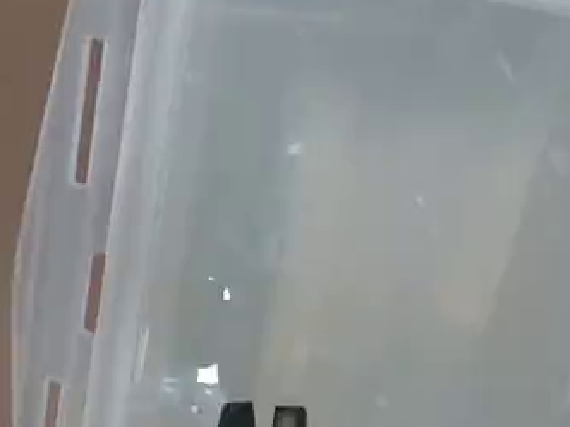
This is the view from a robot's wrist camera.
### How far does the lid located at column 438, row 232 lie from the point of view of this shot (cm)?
29.0 cm

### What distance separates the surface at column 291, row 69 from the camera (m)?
0.262 m

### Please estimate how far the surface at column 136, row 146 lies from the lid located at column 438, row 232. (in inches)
6.1 in

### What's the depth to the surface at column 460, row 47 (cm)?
25.9 cm

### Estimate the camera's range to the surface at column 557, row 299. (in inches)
11.1 in

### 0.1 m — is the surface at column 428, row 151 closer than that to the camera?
no

